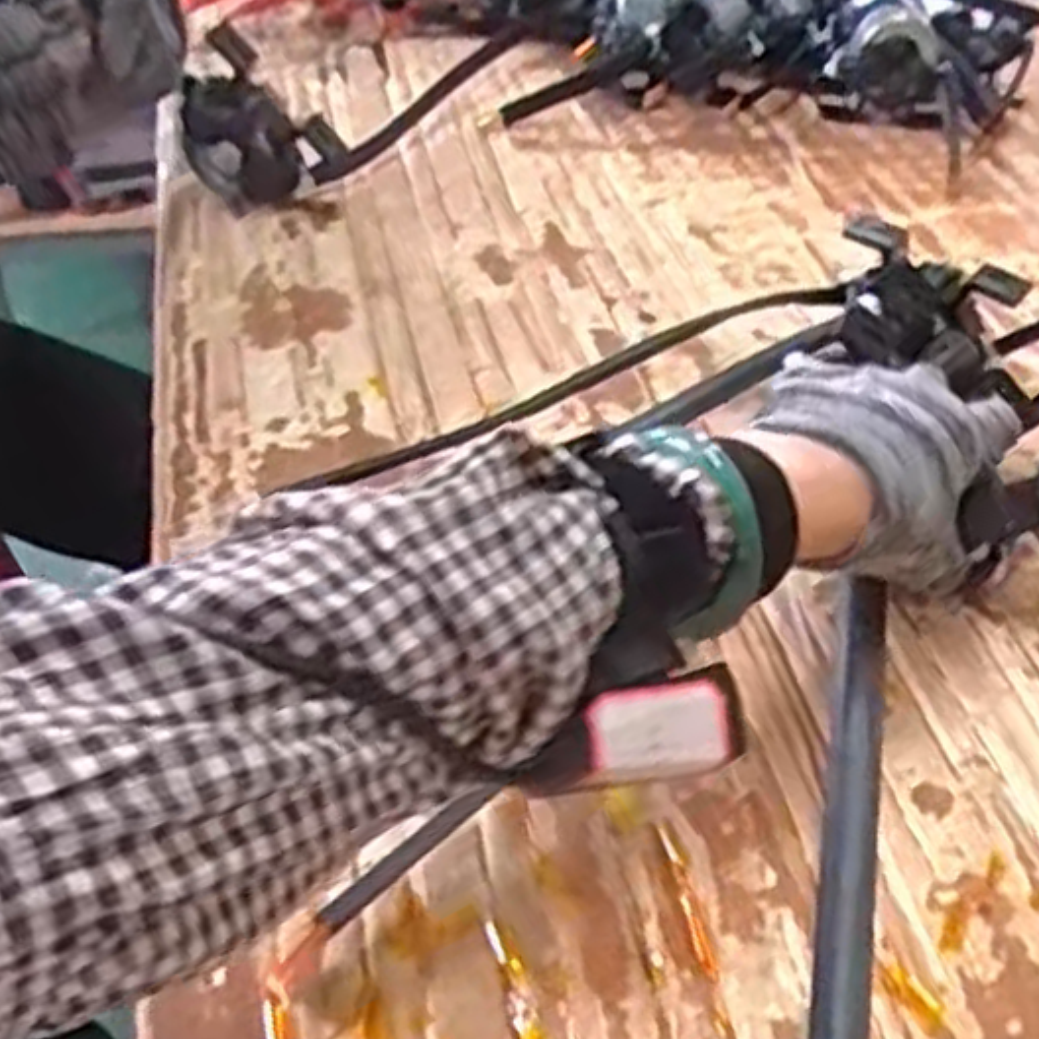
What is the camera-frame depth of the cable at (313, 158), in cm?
90.9
